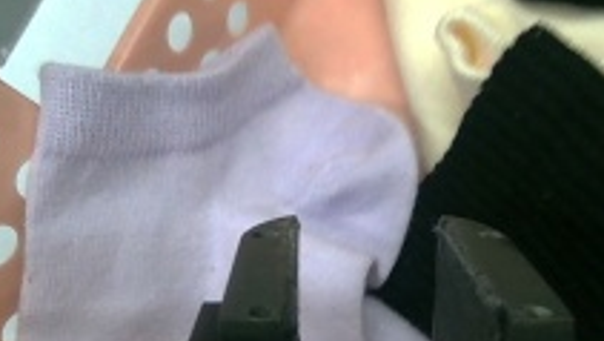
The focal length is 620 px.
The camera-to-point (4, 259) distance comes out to 123 mm.
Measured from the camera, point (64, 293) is 125 mm away.
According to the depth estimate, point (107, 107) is 126 mm from the camera.
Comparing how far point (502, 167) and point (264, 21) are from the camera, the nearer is point (502, 167).
